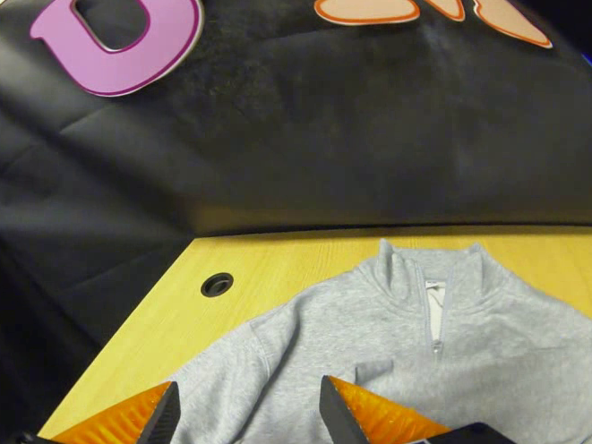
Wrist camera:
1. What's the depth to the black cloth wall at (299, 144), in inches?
Close to 14.3 inches.
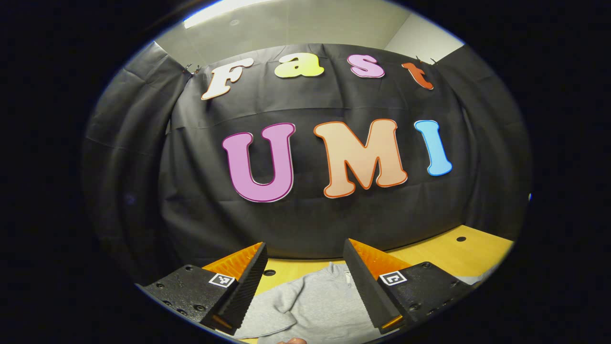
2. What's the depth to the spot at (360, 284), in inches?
Close to 3.0 inches.
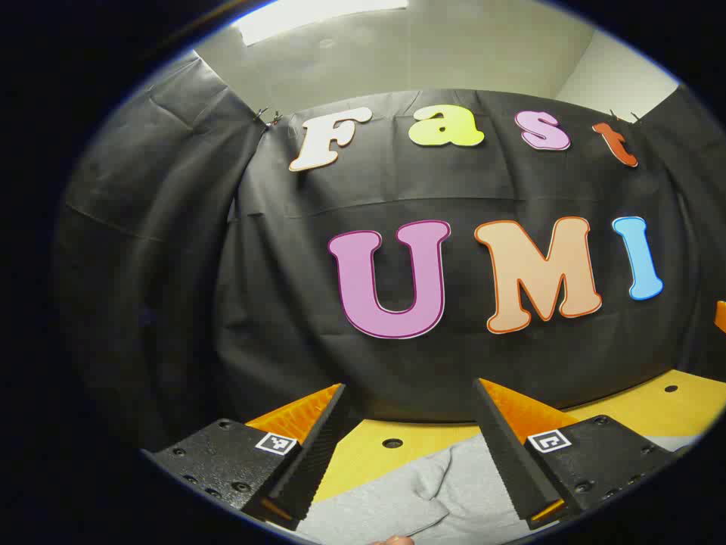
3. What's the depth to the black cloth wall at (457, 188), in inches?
Close to 22.3 inches.
